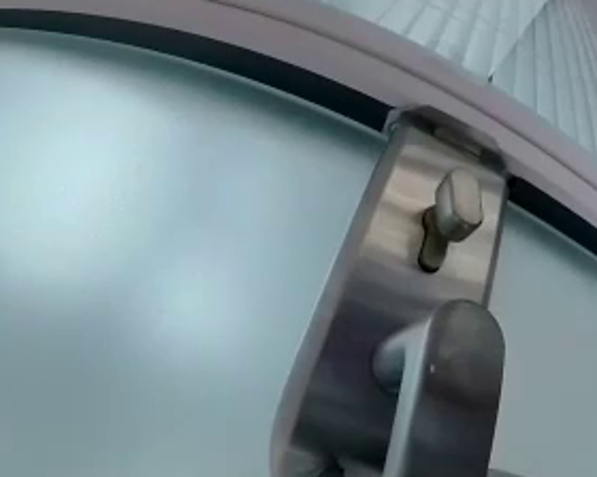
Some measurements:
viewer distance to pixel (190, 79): 19 cm
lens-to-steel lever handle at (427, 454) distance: 6 cm
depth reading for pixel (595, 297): 15 cm
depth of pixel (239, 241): 15 cm
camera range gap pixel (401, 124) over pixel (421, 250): 4 cm
